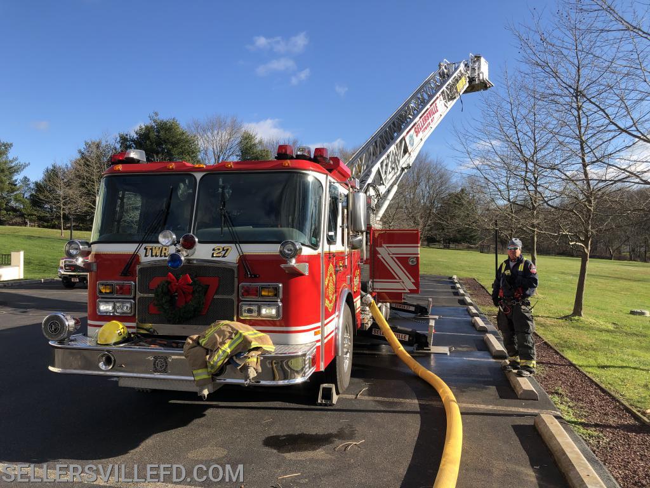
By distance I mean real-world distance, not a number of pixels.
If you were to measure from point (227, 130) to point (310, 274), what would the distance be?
91.1ft

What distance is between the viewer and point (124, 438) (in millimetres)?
4133

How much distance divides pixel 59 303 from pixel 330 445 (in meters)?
11.4

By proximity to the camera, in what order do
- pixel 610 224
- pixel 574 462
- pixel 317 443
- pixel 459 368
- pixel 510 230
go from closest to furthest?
pixel 574 462 → pixel 317 443 → pixel 459 368 → pixel 610 224 → pixel 510 230

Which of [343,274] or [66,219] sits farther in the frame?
[66,219]

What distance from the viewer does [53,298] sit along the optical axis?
13445 millimetres

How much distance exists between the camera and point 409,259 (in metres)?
8.39

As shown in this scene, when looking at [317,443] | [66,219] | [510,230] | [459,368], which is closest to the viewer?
[317,443]

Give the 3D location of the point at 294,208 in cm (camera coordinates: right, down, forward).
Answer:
(-30, -34, 434)

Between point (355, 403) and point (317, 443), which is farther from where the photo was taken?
point (355, 403)

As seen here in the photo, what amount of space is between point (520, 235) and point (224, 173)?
12019 millimetres

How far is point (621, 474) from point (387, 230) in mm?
5472

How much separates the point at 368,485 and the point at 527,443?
1.70m

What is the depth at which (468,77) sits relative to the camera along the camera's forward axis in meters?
12.9

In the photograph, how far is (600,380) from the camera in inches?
242

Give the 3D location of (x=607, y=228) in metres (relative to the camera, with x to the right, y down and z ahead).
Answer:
(6.08, -0.33, 9.54)

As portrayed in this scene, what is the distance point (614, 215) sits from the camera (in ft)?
22.5

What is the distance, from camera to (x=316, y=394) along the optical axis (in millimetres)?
5129

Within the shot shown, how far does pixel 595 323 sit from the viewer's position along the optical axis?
415 inches

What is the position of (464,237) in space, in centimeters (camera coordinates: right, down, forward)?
(1654, -72, 5262)

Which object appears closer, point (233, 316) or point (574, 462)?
point (574, 462)

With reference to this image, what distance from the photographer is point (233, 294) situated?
4.17 metres

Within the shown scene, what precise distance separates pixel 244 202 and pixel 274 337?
1364 mm
